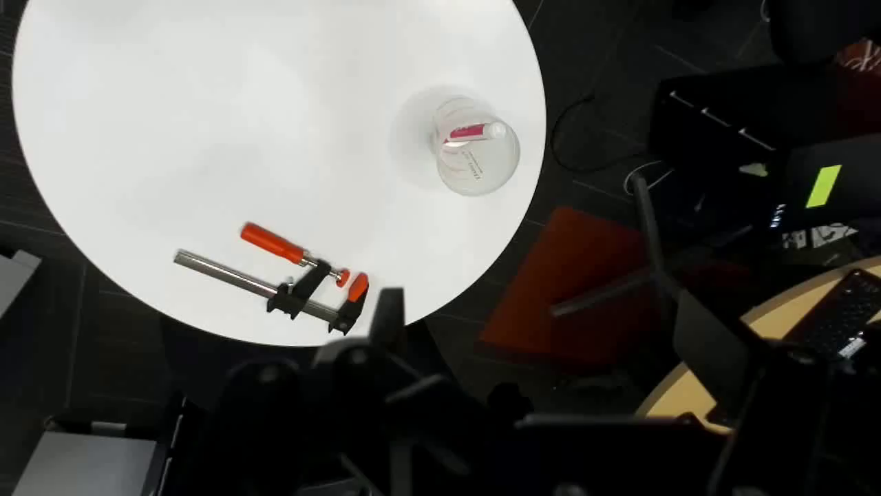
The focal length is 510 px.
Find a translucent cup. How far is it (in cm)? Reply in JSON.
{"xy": [481, 166], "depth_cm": 59.8}
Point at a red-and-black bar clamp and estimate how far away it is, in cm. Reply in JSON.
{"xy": [292, 301], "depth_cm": 70.5}
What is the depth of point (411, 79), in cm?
58.9
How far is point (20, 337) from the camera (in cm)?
144.2
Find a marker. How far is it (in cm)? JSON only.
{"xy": [469, 133], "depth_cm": 56.1}
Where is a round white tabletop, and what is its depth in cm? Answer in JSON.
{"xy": [206, 137], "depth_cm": 58.1}
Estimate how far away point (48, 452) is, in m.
1.55
